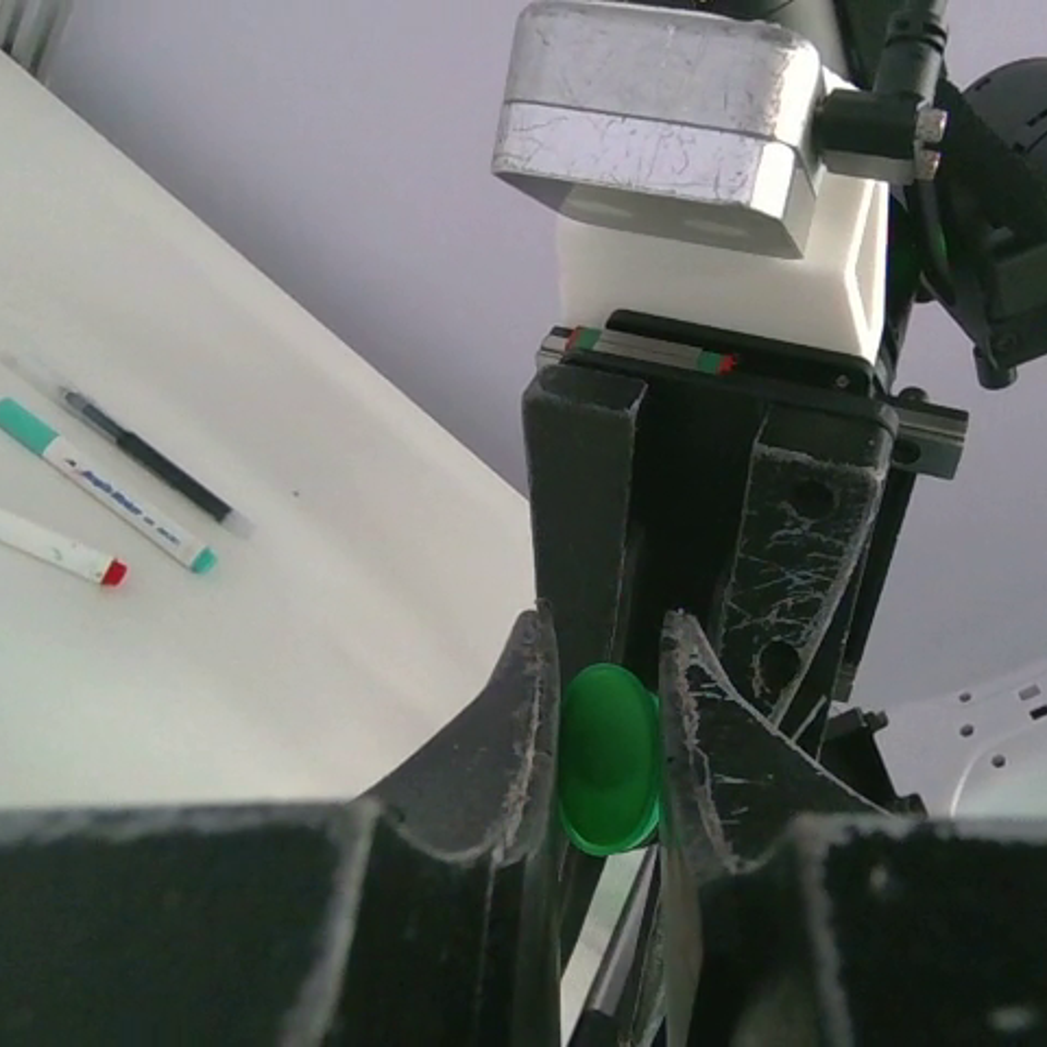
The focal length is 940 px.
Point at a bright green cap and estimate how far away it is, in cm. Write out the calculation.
Pixel: (620, 757)
Endpoints: (609, 664), (609, 853)
Span in pixels = 853 - 664 = 189 px
Actual span ≈ 2.3 cm
Distance = focal length × actual span / span in pixels = 940 × 2.3 / 189 = 11.4 cm
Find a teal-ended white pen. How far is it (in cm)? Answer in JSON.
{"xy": [16, 419], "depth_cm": 42.7}
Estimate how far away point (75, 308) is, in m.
0.512
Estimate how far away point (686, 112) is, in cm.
12.5
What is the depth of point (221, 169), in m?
0.739
